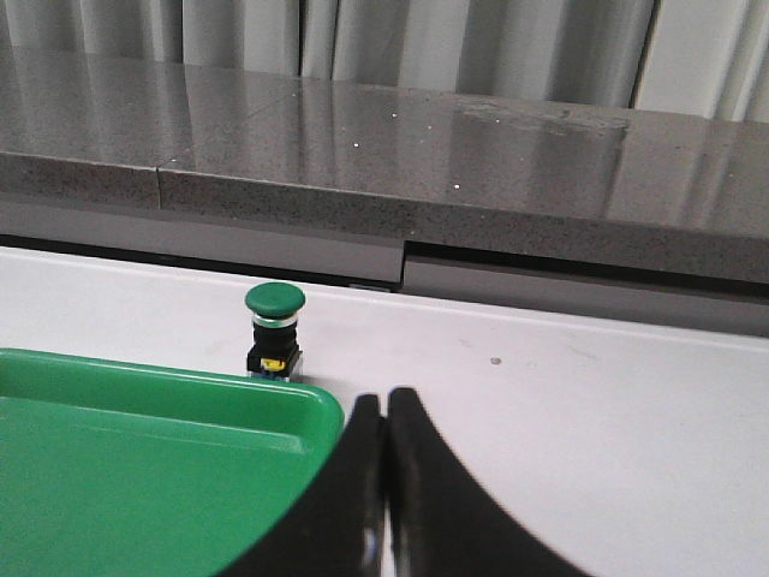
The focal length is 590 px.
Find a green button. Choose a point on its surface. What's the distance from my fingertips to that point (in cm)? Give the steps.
Where the fingertips would meet: at (395, 437), depth ≈ 11.7 cm
Green button: at (270, 299), depth ≈ 37.8 cm
Forward = object depth - fingertip depth = 37.8 - 11.7 = 26.1 cm
Right of the fingertips ≈ -7.3 cm
Down from the fingertips ≈ -1.6 cm
Distance = sqrt(forward^2 + right^2 + down^2) = sqrt(26.1^2 + (-7.3)^2 + (-1.6)^2) = 27.1 cm
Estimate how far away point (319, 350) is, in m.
0.464
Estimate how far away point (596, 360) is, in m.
0.483
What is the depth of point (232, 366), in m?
0.438
